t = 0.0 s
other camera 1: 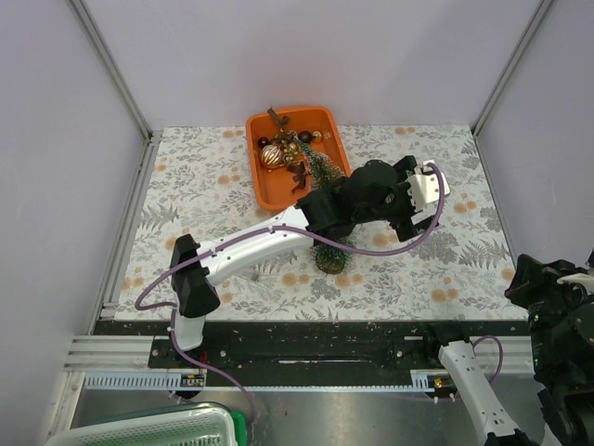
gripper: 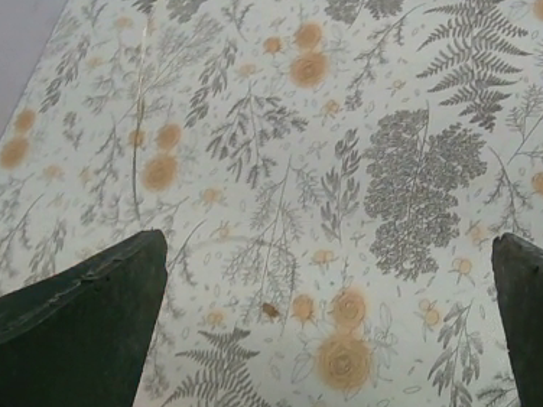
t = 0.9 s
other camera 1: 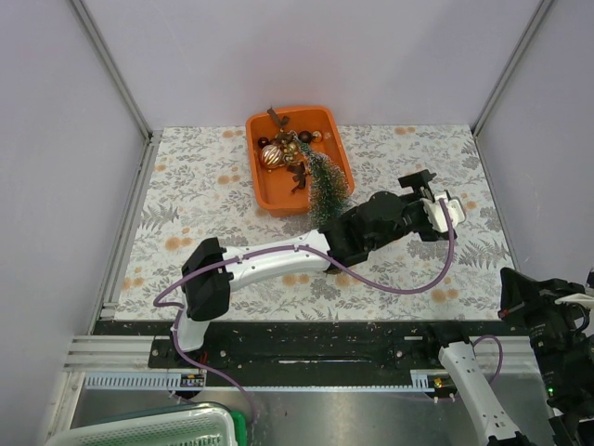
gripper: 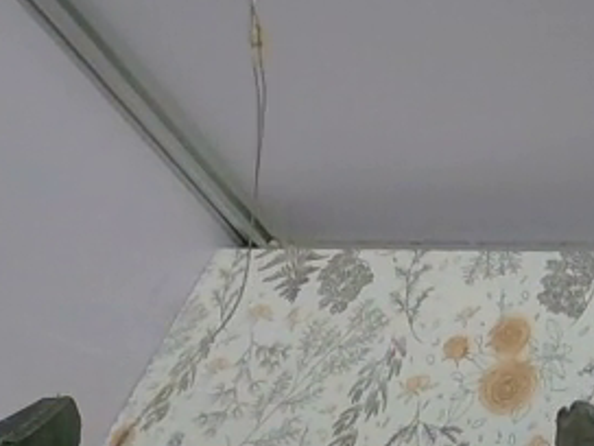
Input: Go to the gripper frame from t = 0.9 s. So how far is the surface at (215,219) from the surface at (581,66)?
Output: around 41.5 cm
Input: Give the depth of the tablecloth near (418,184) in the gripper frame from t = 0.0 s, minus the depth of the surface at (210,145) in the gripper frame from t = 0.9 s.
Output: -30.5 cm
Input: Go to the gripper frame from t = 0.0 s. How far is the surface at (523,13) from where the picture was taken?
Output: around 48.5 cm
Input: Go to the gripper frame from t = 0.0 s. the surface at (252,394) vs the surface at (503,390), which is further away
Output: the surface at (252,394)
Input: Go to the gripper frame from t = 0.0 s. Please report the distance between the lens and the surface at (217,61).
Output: around 60.2 cm
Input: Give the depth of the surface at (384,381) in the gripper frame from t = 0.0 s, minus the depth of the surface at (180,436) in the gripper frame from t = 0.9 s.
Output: -25.4 cm
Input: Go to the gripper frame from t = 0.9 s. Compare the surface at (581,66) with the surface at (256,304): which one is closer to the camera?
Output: the surface at (581,66)
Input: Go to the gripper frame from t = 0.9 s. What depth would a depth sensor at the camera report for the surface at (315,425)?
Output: around 60.8 cm
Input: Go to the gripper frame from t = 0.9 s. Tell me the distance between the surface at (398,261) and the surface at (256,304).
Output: around 13.9 cm
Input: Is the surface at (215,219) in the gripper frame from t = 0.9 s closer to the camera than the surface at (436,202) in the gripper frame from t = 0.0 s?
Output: no
